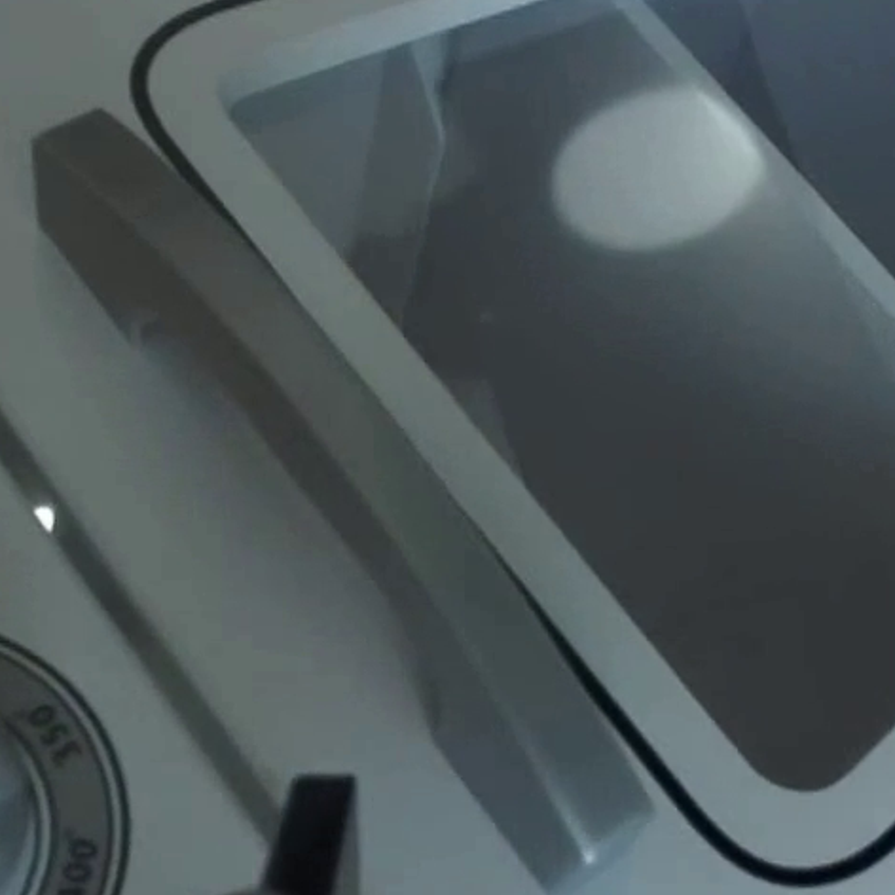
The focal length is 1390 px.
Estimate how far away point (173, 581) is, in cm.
18.8
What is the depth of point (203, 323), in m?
0.179
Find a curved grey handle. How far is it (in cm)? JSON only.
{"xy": [139, 234], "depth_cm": 18.2}
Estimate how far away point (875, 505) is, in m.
0.224
